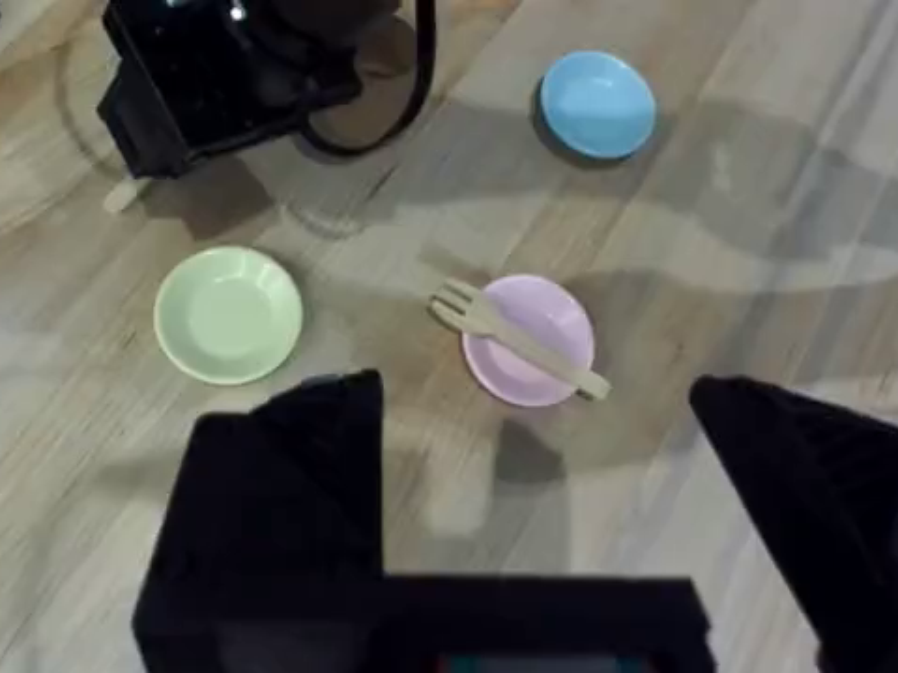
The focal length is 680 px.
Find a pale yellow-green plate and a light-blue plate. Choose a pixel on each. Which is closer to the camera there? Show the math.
Pale yellow-green plate: pixel (227, 307), depth ≈ 38.0 cm
Light-blue plate: pixel (597, 94), depth ≈ 45.4 cm
Depths: 38.0 < 45.4
Answer: pale yellow-green plate
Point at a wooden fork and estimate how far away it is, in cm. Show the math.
Position in the image: (463, 309)
Edges: (436, 294), (608, 383)
Apparent span = √((608 - 436)² + (383 - 294)²) = 194 px
True span ≈ 11.1 cm
Distance from the camera = focal length × true span / apparent span = 680 × 11.1 / 194 = 38.9 cm
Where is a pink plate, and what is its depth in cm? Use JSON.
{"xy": [534, 301], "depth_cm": 40.6}
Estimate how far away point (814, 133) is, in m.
0.48
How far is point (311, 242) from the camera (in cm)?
40.3
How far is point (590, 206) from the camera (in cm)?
43.8
